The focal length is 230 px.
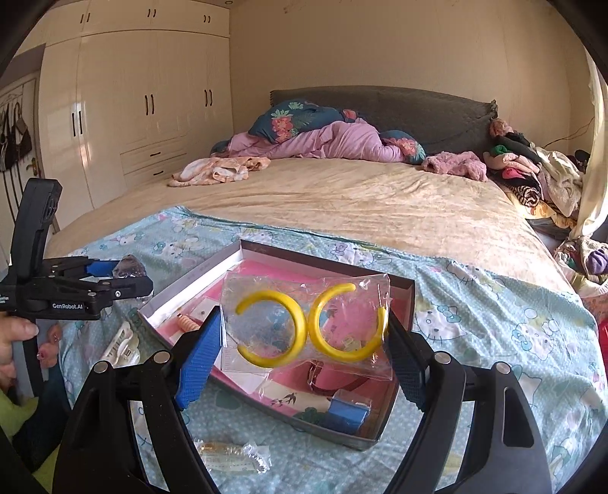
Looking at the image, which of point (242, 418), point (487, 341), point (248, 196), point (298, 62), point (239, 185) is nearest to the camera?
point (242, 418)

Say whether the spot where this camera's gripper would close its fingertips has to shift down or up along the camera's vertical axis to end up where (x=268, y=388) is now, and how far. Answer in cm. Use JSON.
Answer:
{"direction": "down", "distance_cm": 10.2}

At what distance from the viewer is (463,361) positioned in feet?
0.657

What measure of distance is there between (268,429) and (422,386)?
177 mm

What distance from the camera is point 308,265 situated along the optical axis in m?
0.364

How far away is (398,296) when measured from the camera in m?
0.309

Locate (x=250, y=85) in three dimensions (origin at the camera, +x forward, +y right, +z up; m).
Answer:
(2.267, -0.627, 1.991)

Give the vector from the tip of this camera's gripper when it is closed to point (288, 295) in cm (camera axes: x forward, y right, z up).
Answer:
(-2.4, -0.7, 1.6)

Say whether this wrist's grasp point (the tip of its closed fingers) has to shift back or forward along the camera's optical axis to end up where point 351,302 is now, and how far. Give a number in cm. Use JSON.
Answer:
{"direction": "back", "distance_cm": 2.6}

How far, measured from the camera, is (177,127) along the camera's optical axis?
6.512 feet

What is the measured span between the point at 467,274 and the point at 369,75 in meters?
2.183

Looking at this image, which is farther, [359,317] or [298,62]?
[298,62]

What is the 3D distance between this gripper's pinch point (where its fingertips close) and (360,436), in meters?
0.140

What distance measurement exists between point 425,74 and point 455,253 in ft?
6.637

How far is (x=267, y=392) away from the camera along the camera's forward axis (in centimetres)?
19.8

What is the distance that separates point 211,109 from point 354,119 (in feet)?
5.831

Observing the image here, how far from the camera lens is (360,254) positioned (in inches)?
16.60

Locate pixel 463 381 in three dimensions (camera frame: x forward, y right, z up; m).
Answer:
(0.053, 0.052, -0.042)

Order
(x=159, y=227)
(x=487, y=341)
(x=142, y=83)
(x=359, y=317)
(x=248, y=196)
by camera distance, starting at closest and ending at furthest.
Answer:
(x=359, y=317), (x=487, y=341), (x=159, y=227), (x=248, y=196), (x=142, y=83)

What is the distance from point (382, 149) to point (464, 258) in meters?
1.120

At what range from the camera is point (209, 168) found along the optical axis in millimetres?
1057

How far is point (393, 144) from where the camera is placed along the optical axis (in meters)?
1.302

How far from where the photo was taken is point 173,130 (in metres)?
1.960

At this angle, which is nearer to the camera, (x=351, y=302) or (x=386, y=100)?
(x=351, y=302)

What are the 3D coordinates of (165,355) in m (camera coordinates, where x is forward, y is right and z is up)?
(0.069, -0.050, -0.039)

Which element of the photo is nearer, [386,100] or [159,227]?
[159,227]

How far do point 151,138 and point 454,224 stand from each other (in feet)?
8.181
